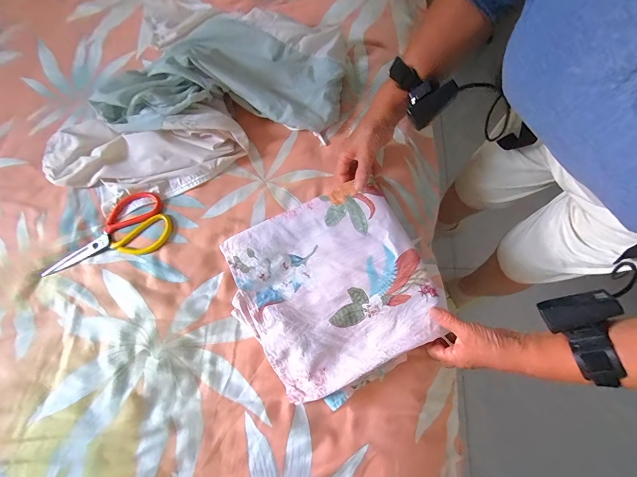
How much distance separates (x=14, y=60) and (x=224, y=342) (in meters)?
0.79

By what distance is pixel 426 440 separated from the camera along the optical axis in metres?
0.44

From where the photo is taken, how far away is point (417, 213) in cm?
55.4

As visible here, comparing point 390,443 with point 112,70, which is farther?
point 112,70

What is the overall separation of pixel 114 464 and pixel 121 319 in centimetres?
19.7

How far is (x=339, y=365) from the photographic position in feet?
1.42

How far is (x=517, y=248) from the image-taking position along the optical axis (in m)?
0.59

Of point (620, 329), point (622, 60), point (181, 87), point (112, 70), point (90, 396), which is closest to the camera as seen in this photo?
point (622, 60)

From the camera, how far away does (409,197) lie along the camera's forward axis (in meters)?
0.56

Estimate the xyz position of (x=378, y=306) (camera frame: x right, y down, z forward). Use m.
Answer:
(0.093, 0.104, 0.469)

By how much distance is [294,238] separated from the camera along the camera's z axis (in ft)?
1.70

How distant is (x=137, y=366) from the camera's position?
48.0 cm

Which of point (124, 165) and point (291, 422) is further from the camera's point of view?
point (124, 165)

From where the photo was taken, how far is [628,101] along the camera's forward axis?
20.1cm

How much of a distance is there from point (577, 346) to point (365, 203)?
329mm

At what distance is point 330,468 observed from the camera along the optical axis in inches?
16.37

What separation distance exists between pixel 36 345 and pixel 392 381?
562 millimetres

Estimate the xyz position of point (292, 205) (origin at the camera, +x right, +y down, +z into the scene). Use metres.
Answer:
(-0.045, -0.059, 0.555)

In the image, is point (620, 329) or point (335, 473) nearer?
point (620, 329)

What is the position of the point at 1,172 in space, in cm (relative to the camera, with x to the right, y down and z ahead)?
(-58.8, -12.2, 59.0)

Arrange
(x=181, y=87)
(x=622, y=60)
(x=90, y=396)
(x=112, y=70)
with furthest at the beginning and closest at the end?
1. (x=112, y=70)
2. (x=181, y=87)
3. (x=90, y=396)
4. (x=622, y=60)

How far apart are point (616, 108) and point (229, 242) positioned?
1.603ft

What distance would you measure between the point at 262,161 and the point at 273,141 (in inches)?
1.73
